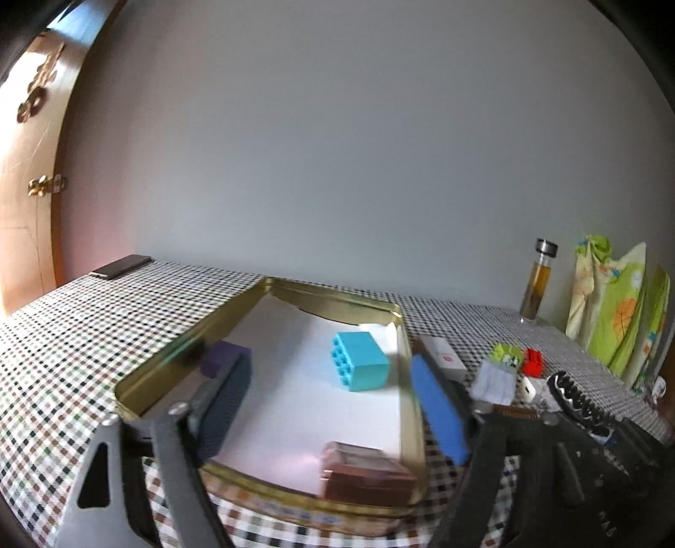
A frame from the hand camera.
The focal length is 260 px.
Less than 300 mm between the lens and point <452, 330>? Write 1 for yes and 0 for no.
0

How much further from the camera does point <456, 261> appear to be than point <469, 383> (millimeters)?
289

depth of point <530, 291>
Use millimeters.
508

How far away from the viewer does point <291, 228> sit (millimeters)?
539

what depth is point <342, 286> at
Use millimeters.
573

